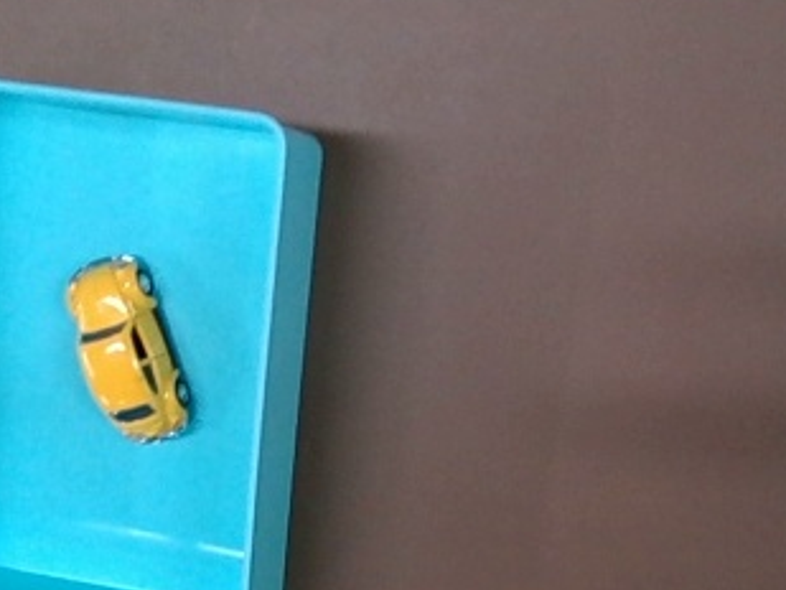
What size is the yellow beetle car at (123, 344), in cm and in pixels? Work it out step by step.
Actual size ~ 11.2 cm
Edge pixels: (96, 261), (155, 442)
Size in pixels = sqrt((155 - 96)**2 + (442 - 261)**2) = 190 px
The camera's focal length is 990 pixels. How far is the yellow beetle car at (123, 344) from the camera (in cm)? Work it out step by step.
Depth = focal length * actual size / size in pixels = 990 * 11.2 / 190 = 58.4 cm
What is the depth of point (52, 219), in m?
0.59
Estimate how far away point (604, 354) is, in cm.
57.1
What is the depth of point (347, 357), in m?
0.59
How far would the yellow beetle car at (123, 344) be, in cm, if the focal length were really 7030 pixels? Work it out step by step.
Depth = focal length * actual size / size in pixels = 7030 * 11.2 / 190 = 414.4 cm
